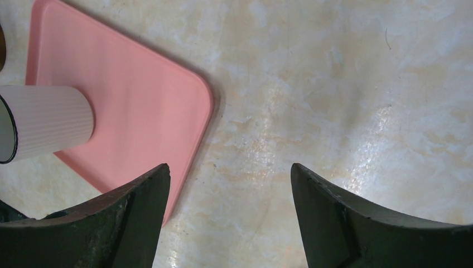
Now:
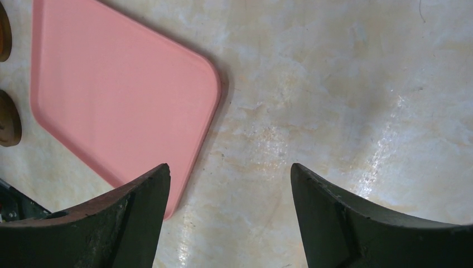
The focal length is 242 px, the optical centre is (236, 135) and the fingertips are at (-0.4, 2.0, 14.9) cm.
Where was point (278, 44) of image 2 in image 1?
[265, 64]
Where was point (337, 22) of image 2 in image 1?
[317, 46]
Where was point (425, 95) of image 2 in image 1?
[394, 111]
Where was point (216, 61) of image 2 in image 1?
[208, 78]
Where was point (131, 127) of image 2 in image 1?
[126, 138]
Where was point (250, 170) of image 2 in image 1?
[240, 179]
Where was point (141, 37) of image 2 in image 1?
[137, 54]
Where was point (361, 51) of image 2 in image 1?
[338, 72]
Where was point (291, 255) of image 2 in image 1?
[280, 259]
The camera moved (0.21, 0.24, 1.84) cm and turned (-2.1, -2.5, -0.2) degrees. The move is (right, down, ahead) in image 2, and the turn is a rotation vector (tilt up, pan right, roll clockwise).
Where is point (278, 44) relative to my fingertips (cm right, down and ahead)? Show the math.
Same point in image 1: (265, 64)
Lens distortion: small
With the camera's turn undone = (265, 64) rotated by (2.1, 2.5, 0.2) degrees = (276, 54)
Parallax in y = 54 - 44 = 10 px
Pixels from centre = 54 - 135 = -81 px
Depth = (focal length × move down - pixels from centre × move ahead) / parallax = (242 × 0.24 - (-81) × 1.84) / 10 = (58.08 - (-149.04)) / 10 = 207.12 / 10 = 20.7 cm
Right of the camera = (x - centre x) × depth / focal length = (278 - 236) × 20.7 / 242 = 3.6 cm
Down from the camera = (y - centre y) × depth / focal length = (44 - 135) × 20.7 / 242 = -7.8 cm
Offset = (right, down, depth) - fingertips = (3.6, -7.8, 20.7) - (-0.4, 2.0, 14.9) = (4.0, -9.8, 5.8) cm
If I closed now, would that point be between the fingertips? no
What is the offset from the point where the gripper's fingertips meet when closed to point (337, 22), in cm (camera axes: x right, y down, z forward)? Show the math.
Same point in image 1: (317, 46)
Lens distortion: small
With the camera's turn undone = (317, 46) rotated by (2.1, 2.5, 0.2) degrees = (331, 35)
Parallax in y = 35 - 22 = 13 px
Pixels from centre = 35 - 135 = -100 px
Depth = (focal length × move down - pixels from centre × move ahead) / parallax = (242 × 0.24 - (-100) × 1.84) / 13 = (58.08 - (-184)) / 13 = 242.08 / 13 = 18.6 cm
Right of the camera = (x - centre x) × depth / focal length = (337 - 236) × 18.6 / 242 = 7.8 cm
Down from the camera = (y - centre y) × depth / focal length = (22 - 135) × 18.6 / 242 = -8.7 cm
Offset = (right, down, depth) - fingertips = (7.8, -8.7, 18.6) - (-0.4, 2.0, 14.9) = (8.2, -10.7, 3.7) cm
If I closed now, would that point be between the fingertips? no
